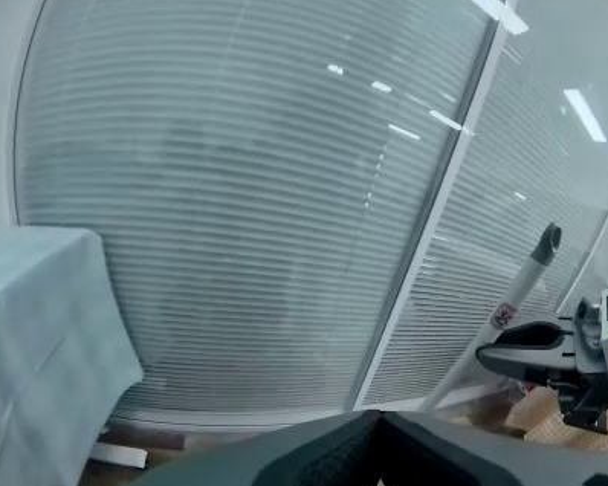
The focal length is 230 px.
The distance between the lens and the spot at pixel 570,393 is 8.9 centimetres.
The spot at pixel 203,321 sits 60.3 centimetres from the camera.
Of the two, the spot at pixel 284,93 and the spot at pixel 488,281, the one nearest the camera is the spot at pixel 284,93.
